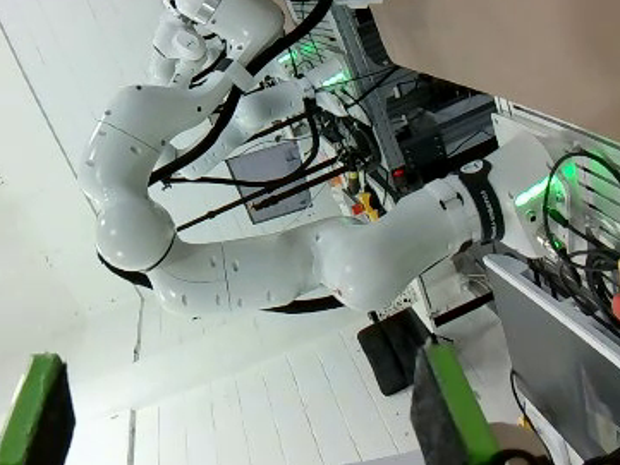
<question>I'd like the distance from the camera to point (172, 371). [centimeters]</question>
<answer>Approximately 393.0 centimeters</answer>
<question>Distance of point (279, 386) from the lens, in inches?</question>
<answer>Approximately 139.4 inches</answer>
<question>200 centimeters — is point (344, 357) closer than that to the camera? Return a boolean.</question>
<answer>False</answer>
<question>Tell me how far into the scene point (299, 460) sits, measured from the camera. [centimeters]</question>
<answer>Approximately 299.6 centimeters</answer>
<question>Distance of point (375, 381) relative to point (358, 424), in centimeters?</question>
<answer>Approximately 32.6 centimeters</answer>
